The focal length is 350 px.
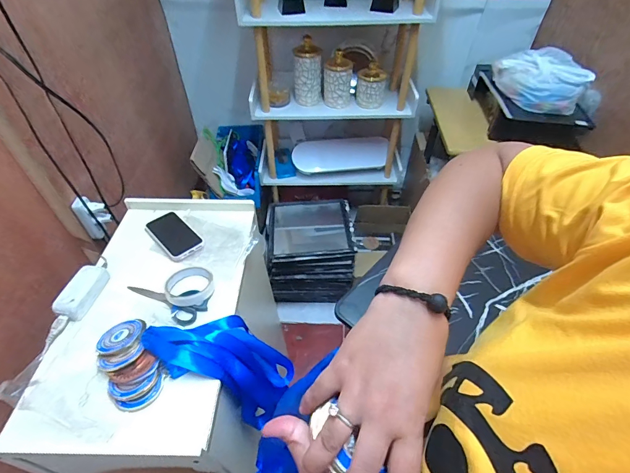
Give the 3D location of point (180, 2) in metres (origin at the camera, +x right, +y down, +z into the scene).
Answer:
(-0.505, -0.876, 1.328)

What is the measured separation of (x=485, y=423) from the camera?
0.232 meters

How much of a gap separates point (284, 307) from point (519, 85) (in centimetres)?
122.4

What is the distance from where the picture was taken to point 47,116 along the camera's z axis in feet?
2.364

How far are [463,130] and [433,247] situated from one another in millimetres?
1169

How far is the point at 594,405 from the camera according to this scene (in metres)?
0.193

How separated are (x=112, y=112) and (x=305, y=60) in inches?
25.81

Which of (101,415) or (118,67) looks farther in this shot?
(118,67)

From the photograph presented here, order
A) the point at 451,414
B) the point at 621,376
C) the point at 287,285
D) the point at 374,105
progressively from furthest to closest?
the point at 287,285, the point at 374,105, the point at 451,414, the point at 621,376

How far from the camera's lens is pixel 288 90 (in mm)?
1324

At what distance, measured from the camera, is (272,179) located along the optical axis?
156.0 centimetres

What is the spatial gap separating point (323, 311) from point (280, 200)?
54.3 centimetres

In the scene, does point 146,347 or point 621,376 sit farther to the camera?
point 146,347

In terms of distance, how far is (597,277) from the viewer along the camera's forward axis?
23.6cm

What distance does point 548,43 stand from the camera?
51.84 inches

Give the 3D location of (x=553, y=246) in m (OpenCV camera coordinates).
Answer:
(0.205, 0.009, 0.305)

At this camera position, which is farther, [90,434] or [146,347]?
[146,347]

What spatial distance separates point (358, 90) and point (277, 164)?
1.529 ft

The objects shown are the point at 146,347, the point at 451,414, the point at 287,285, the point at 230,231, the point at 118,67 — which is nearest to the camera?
the point at 451,414

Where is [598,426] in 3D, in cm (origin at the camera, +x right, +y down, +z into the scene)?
(15.0, 10.1, 18.8)

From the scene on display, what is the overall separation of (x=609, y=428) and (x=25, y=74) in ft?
3.012

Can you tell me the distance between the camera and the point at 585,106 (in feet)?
4.009

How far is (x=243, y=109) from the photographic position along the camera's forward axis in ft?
5.635
